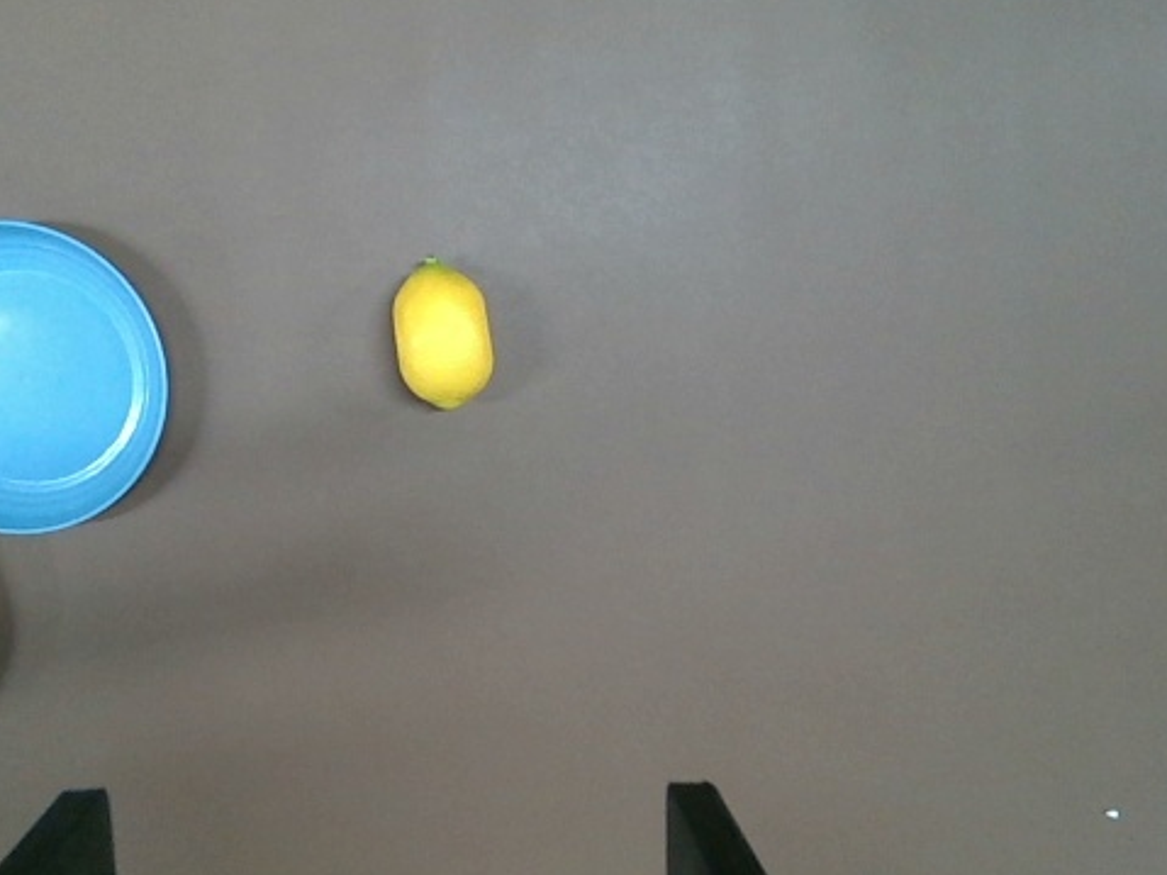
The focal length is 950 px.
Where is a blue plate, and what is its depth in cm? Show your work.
Pixel: (6, 352)
Opposite edges: (9, 223), (9, 532)
Apparent size = 532 - 223 = 309 px
Real size ≈ 19.7 cm
Depth = focal length × real size / apparent size = 950 × 19.7 / 309 = 60.6 cm
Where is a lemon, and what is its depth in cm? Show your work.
Pixel: (439, 305)
Opposite edges: (431, 259), (453, 408)
Apparent size = √((453 - 431)² + (408 - 259)²) = 151 px
Real size ≈ 9.2 cm
Depth = focal length × real size / apparent size = 950 × 9.2 / 151 = 57.9 cm
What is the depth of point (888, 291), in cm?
61.3
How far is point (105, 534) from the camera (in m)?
0.637
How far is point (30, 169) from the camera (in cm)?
59.5
